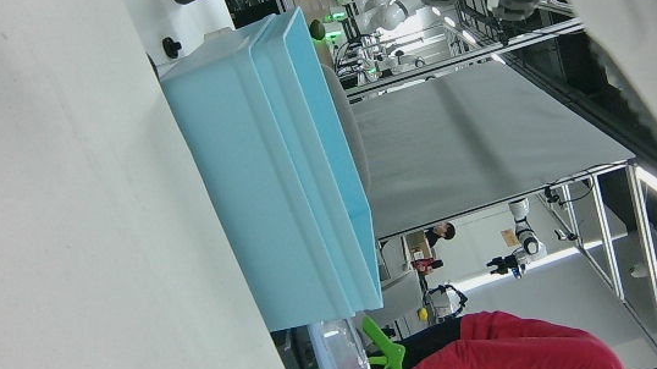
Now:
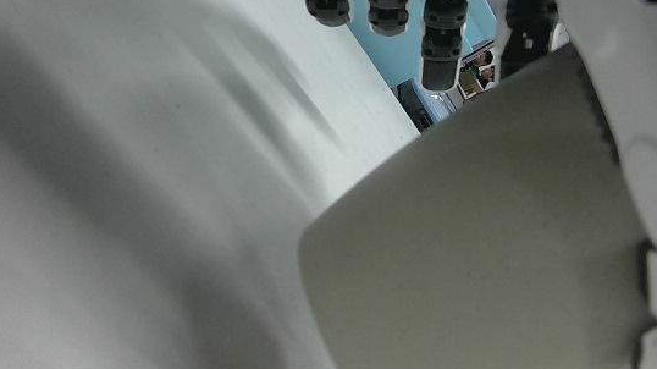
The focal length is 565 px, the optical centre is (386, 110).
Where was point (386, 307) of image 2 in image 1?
out of view
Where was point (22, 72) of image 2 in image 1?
out of view
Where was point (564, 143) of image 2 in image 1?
out of view
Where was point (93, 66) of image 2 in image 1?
out of view
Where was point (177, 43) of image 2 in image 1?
out of view
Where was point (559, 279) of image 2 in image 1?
out of view
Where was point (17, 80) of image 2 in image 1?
out of view
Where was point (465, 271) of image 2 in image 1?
out of view
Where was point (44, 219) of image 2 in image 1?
out of view
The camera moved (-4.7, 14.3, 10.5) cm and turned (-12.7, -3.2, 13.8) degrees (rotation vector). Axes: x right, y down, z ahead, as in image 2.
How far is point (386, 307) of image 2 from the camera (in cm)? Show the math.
Match in image 1: out of view, so can't triangulate
Depth ≈ 11.0 cm
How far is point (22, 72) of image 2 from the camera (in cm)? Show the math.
Match in image 1: out of view, so can't triangulate
Depth ≈ 11.7 cm
